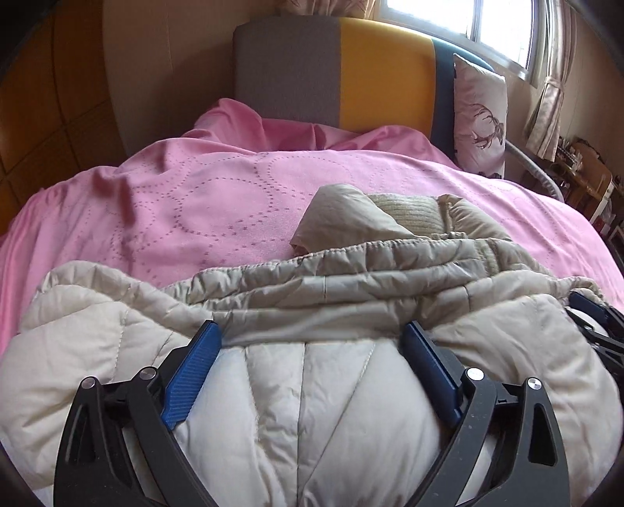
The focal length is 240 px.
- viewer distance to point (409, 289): 10.2 centimeters.
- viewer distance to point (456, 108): 64.6 centimeters.
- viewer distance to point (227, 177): 25.4 centimeters.
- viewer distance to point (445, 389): 6.4 centimeters.
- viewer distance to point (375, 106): 69.7 centimeters.
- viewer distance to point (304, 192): 25.1 centimeters.
